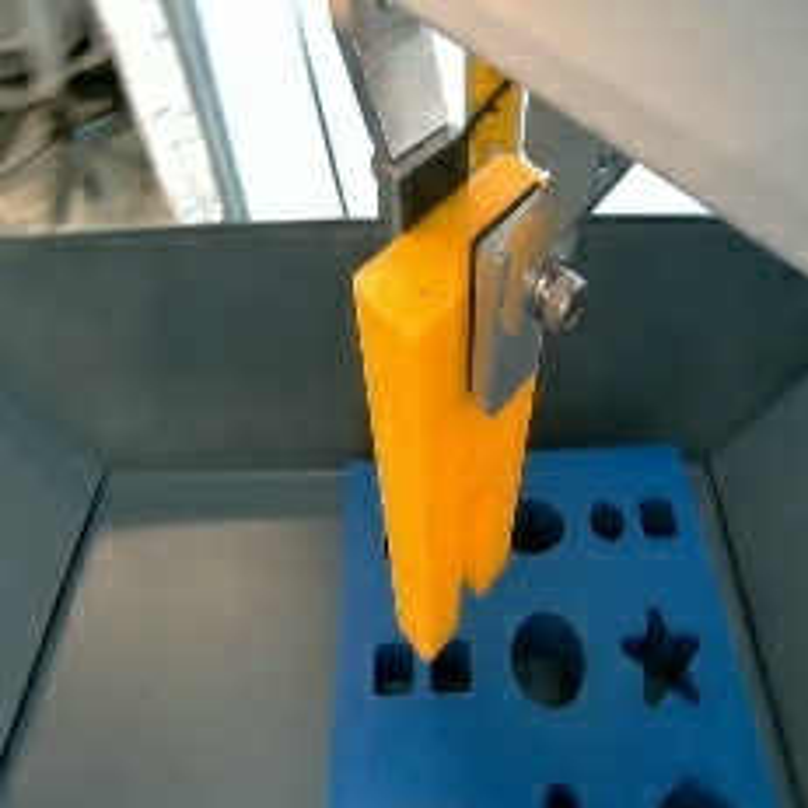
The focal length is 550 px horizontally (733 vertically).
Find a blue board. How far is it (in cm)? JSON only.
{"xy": [585, 725], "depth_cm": 29.5}
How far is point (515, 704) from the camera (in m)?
0.301
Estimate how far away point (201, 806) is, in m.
0.326
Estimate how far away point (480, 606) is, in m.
0.326
